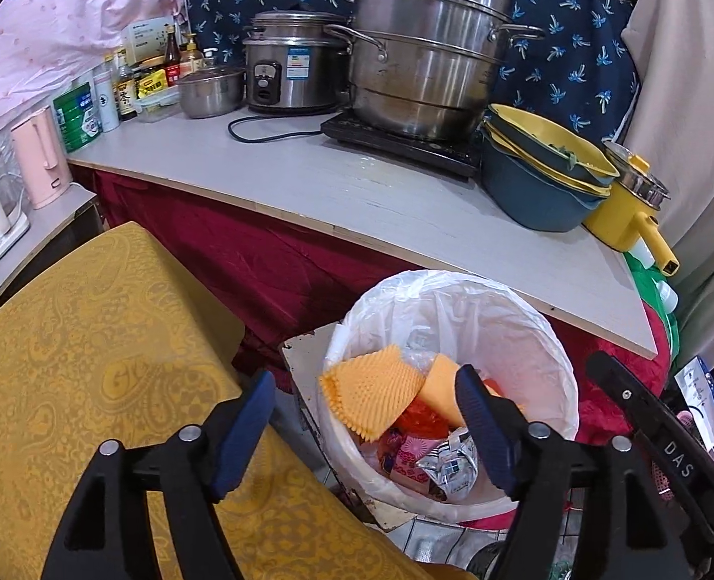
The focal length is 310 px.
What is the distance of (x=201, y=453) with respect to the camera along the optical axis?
0.221ft

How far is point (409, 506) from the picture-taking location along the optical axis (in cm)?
17.8

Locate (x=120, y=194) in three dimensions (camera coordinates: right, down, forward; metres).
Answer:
(-0.627, -0.249, 0.609)

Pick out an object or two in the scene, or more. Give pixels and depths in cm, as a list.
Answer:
- white-lined trash bin (560,363): 26.5 cm

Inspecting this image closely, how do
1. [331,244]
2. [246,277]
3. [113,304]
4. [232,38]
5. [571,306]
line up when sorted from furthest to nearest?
[232,38]
[246,277]
[331,244]
[571,306]
[113,304]

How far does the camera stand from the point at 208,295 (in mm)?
591

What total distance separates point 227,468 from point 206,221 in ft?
2.023

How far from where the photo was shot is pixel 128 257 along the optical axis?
1.069 feet

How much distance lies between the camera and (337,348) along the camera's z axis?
26.0cm

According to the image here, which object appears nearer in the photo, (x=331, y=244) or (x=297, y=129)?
(x=331, y=244)

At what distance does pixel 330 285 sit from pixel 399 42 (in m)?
0.466

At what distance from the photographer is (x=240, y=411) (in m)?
0.084

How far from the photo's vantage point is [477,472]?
204 millimetres

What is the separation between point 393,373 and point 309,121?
1.827 feet

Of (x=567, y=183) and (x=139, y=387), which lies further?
(x=567, y=183)

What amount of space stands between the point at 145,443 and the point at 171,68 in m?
1.066

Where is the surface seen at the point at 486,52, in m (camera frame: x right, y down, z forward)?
(0.195, -0.360, 0.333)

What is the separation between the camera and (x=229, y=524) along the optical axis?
6.43 inches
